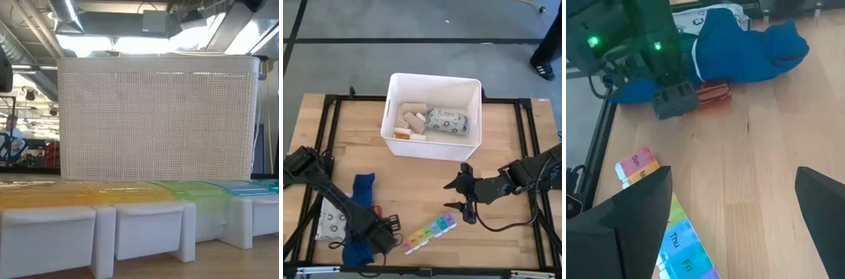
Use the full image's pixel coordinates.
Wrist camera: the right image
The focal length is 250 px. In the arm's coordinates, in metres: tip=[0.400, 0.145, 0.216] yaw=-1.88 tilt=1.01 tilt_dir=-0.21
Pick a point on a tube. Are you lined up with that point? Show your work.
Tube: at (714, 93)
Spot straight below the gripper: (754, 270)
Gap right in the picture ≈ -0.040 m
Gap up in the picture ≈ 0.256 m
Picture right, in the arm's axes = (cos(yaw), sin(yaw)) = (cos(-1.88), sin(-1.88)) = (-0.304, -0.953)
Picture up, in the arm's axes = (-sin(yaw), cos(yaw)) = (0.953, -0.304)
Move = gap right · picture right + gap up · picture up = -0.040 · (-0.304, -0.953) + 0.256 · (0.953, -0.304) = (0.256, -0.040) m
New position = tip + move = (0.400, 0.145) + (0.256, -0.040) = (0.656, 0.105) m
Distance to move = √(0.256² + (-0.040)²) = 0.259 m
Lined up (within 0.02 m)? 0.259 ≥ 0.02, so no
